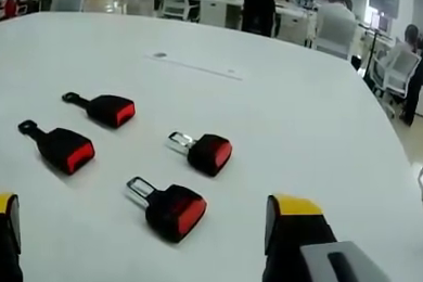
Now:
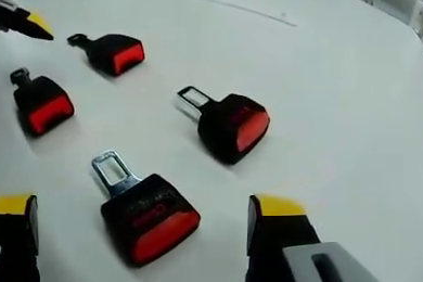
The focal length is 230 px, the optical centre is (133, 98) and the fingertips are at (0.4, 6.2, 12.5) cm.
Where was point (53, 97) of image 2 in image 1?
[81, 144]
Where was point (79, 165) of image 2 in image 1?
[111, 190]
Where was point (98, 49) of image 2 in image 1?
[97, 107]
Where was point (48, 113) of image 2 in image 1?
[78, 156]
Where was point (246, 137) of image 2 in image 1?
[220, 158]
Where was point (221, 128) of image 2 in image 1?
[205, 154]
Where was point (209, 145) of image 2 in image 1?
[197, 166]
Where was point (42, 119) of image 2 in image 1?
[74, 162]
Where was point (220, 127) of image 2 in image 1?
[204, 153]
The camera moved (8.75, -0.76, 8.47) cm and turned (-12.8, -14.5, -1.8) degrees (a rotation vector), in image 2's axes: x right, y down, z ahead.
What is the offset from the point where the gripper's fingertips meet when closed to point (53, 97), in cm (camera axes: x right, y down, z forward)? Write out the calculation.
In image 1: (81, 144)
Lens distortion: small
With the camera's turn undone = (81, 144) rotated by (12.8, 14.5, 1.8) degrees = (140, 91)
Shift in x = 140 - 53 = 87 px
Pixels from centre = 140 - 133 = 7 px
Depth = (focal length * move right - pixels from centre * move ahead) / shift = (230 * 8.75 - 7 * 8.47) / 87 = (2012.5 - 59.29) / 87 = 1953.21 / 87 = 22.5 cm
Right of the camera: about -8.1 cm
Down from the camera: about -0.2 cm
From the fingertips = (right, down, depth) - fingertips = (-8.1, -0.2, 22.5) - (0.4, 6.2, 12.5) = (-8.5, -6.4, 10.0) cm
Between the fingers? no
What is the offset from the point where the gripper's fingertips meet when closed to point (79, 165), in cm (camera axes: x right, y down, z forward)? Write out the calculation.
In image 1: (111, 190)
Lens distortion: small
With the camera's turn undone = (111, 190) rotated by (12.8, 14.5, 1.8) degrees = (167, 135)
Shift in x = 167 - 79 = 88 px
Pixels from centre = 167 - 133 = 34 px
Depth = (focal length * move right - pixels from centre * move ahead) / shift = (230 * 8.75 - 34 * 8.47) / 88 = (2012.5 - 287.98) / 88 = 1724.52 / 88 = 19.6 cm
Right of the camera: about -4.8 cm
Down from the camera: about 5.9 cm
From the fingertips = (right, down, depth) - fingertips = (-4.8, 5.9, 19.6) - (0.4, 6.2, 12.5) = (-5.2, -0.3, 7.1) cm
Between the fingers? no
